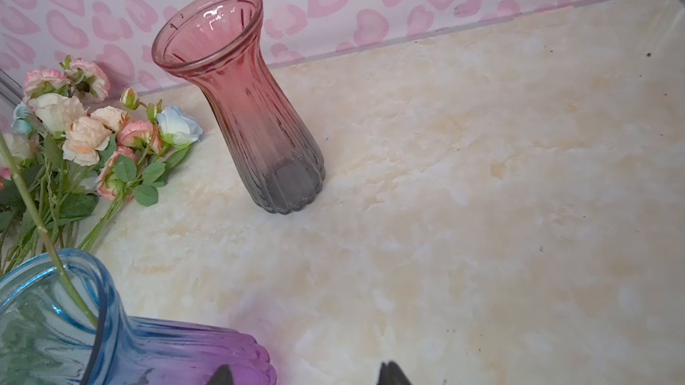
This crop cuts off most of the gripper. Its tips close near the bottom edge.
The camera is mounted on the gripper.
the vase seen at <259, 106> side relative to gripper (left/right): left
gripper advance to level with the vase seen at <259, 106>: 246 mm
